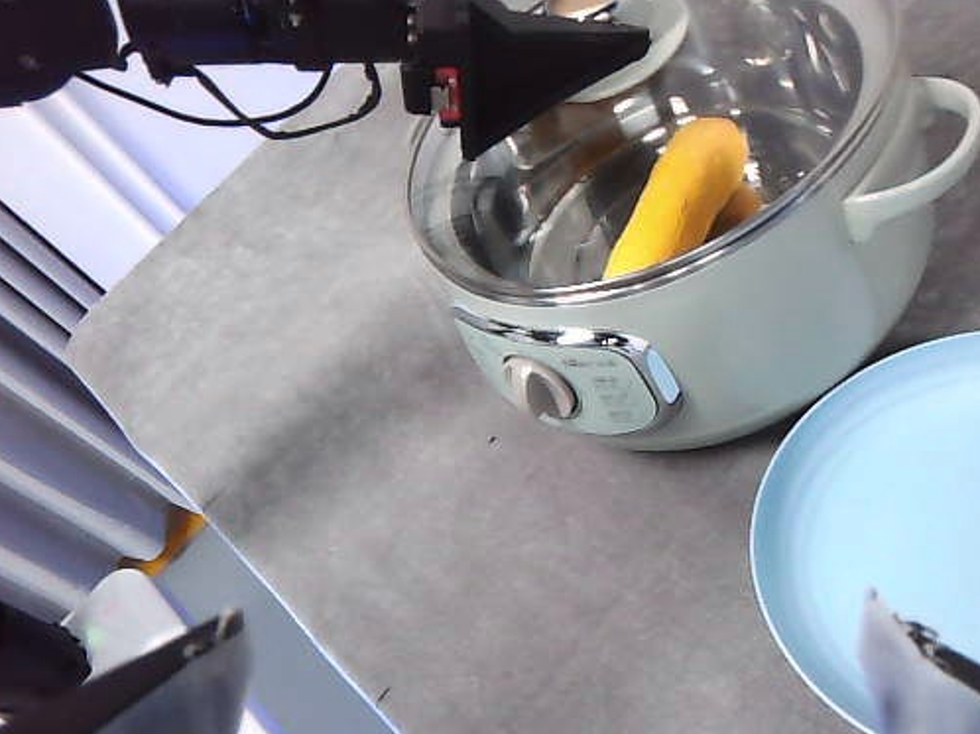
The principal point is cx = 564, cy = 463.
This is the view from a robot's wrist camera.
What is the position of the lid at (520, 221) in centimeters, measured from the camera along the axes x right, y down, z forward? [-2.4, -13.3, 48.8]
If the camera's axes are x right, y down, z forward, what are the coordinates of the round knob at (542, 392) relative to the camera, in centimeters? [-1.0, -3.3, 41.0]
